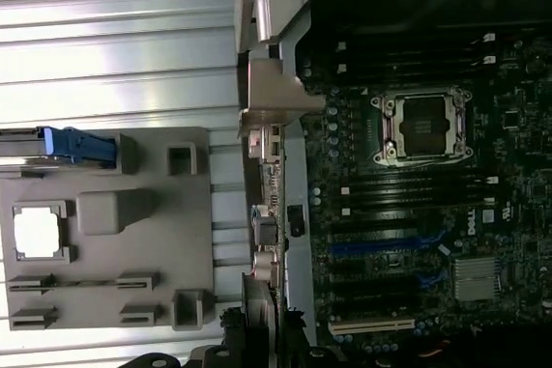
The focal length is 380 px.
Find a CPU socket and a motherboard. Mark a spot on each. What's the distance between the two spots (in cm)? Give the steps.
CPU socket: pixel (423, 119), depth ≈ 37.4 cm
Motherboard: pixel (430, 138), depth ≈ 37.6 cm
Offset in the image plane ≈ 2.0 cm
Depth offset = 37.6 - 37.4 = 0.2 cm
Straight-line distance = √(offset in the image plane² + depth offset²) = √(2.0² + 0.2²) = 2.0 cm
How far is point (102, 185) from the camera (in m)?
0.39
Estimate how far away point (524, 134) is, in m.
0.38
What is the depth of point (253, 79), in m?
0.13
